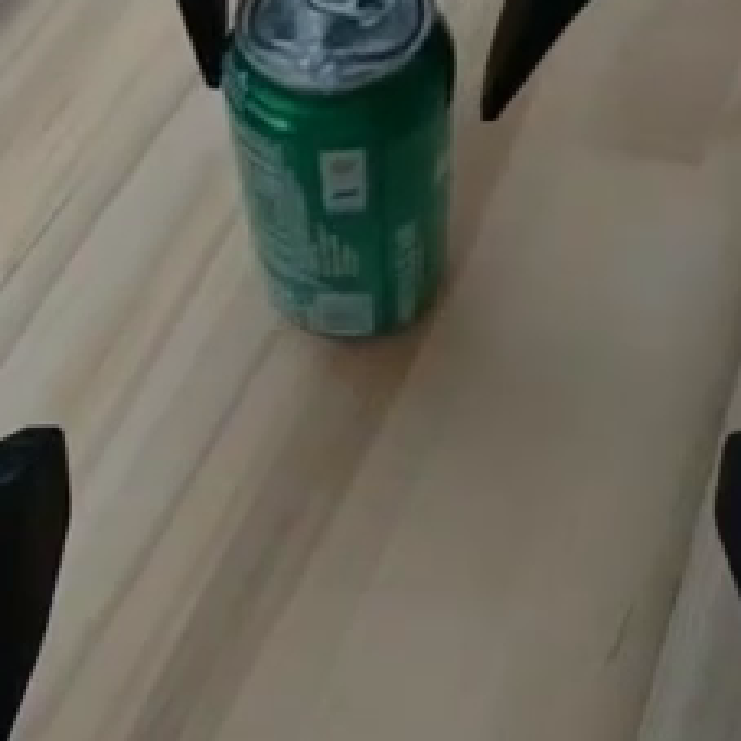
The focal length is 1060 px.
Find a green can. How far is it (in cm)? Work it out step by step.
Pixel: (341, 57)
Edge pixels: (236, 138), (448, 138)
Span in the image = 448 - 236 = 212 px
Physical span ≈ 5.9 cm
Depth = focal length · physical span / span in the image = 1060 · 5.9 / 212 = 29.5 cm
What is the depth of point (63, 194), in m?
0.438
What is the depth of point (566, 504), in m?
0.321
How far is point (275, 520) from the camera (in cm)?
33.8
